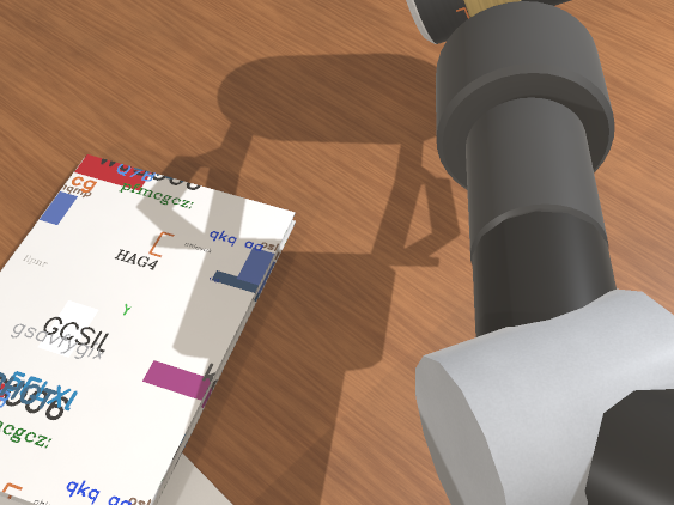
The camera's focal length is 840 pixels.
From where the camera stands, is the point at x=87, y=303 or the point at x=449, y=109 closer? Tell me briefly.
The point at x=449, y=109 is closest.
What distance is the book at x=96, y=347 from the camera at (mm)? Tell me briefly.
450mm or so.
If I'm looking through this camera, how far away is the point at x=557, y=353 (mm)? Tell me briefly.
Close to 242mm.
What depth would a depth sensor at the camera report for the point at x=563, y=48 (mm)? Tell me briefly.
Roughly 347mm from the viewpoint.
